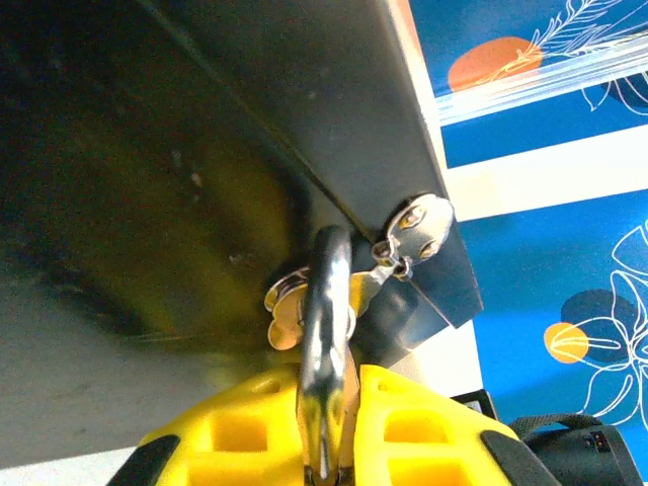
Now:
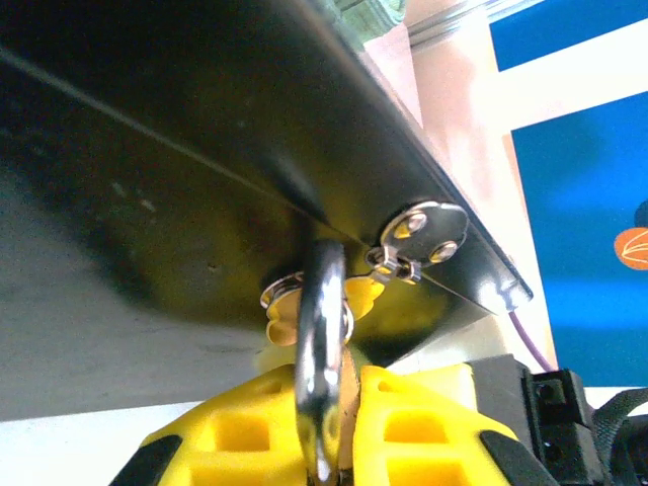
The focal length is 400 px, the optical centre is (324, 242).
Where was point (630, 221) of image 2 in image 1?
[557, 316]
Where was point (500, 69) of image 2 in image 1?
[449, 167]
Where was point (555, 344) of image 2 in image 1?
hidden
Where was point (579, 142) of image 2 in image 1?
[514, 240]
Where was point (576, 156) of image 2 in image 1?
[512, 252]
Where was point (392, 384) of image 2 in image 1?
on the gripper
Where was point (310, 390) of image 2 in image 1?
moved
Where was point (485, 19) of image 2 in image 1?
[439, 122]
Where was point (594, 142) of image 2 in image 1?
[527, 241]
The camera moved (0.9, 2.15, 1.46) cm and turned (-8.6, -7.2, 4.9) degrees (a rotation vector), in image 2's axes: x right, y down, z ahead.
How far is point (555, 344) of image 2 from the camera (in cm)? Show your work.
In image 1: hidden, so can't triangulate
Estimated depth ≈ 59.6 cm
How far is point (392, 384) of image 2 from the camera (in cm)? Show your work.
In image 1: it moves with the camera, so can't triangulate
Estimated depth ≈ 8.2 cm
